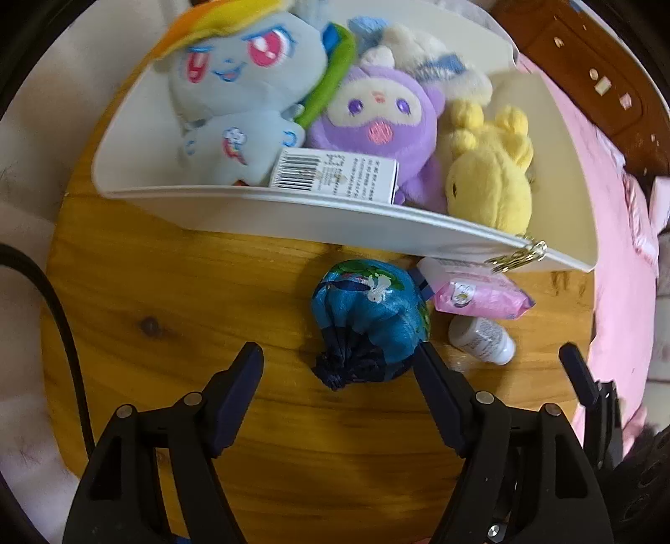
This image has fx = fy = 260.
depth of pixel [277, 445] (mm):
154
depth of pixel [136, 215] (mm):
152
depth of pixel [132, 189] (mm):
76
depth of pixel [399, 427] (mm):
167
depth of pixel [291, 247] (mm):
167
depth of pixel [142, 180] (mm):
104
